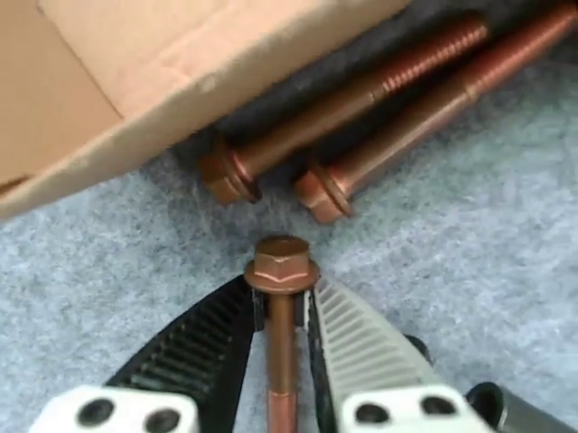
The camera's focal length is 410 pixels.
the spot at (55, 235) camera depth:
113 millimeters
camera range to the copper bolt seen at (282, 266):
102 millimeters
viewer distance to the spot at (543, 73):
103 millimeters
distance from the spot at (543, 73) to the copper bolt seen at (282, 266):
81 millimeters
the spot at (554, 404) depth from viewpoint:
132 millimeters
the spot at (99, 355) depth estimate:
124 millimeters
